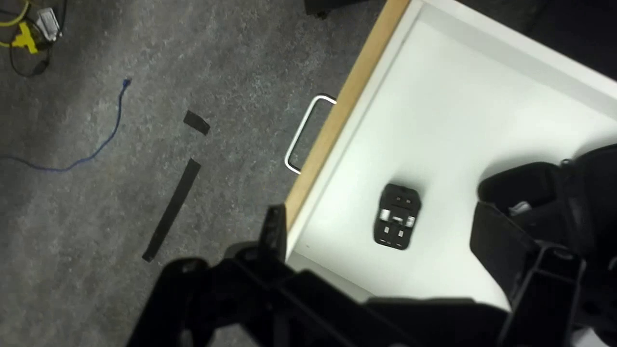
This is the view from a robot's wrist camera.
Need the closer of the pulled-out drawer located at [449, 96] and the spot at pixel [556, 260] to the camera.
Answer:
spot at pixel [556, 260]
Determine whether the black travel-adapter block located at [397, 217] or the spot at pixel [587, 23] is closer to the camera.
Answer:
black travel-adapter block located at [397, 217]
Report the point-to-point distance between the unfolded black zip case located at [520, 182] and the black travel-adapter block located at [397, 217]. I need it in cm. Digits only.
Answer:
15.9
